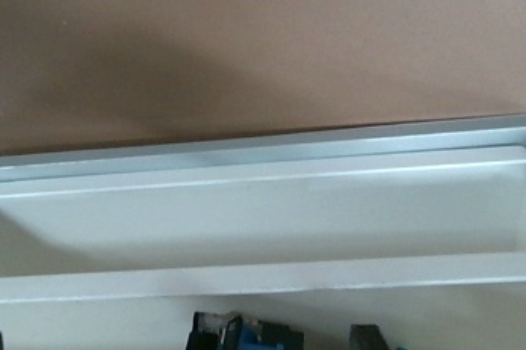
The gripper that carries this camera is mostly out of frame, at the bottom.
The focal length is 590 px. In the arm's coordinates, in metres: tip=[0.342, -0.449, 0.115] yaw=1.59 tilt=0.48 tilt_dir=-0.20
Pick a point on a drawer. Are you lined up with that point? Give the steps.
Drawer: pixel (259, 272)
Spot straight below the gripper: (181, 340)
Gap right in the image ≈ 0.020 m
Gap up in the image ≈ -0.009 m, ignoring height (the point only appears above the landing spot because of the viewpoint)
Image right, in the arm's axes = (cos(yaw), sin(yaw)) = (cos(1.59), sin(1.59)) = (-0.019, 1.000)
Image up, in the arm's axes = (-sin(yaw), cos(yaw)) = (-1.000, -0.019)
Move = gap right × image right + gap up × image up = 0.020 × (-0.019, 1.000) + (-0.009) × (-1.000, -0.019) = (0.009, 0.020) m
Target = tip + move = (0.342, -0.449) + (0.009, 0.020) = (0.351, -0.429) m
Length of the move = √(0.009² + 0.020²) = 0.022 m
Lined up (within 0.02 m)? 0.022 ≥ 0.02, so no
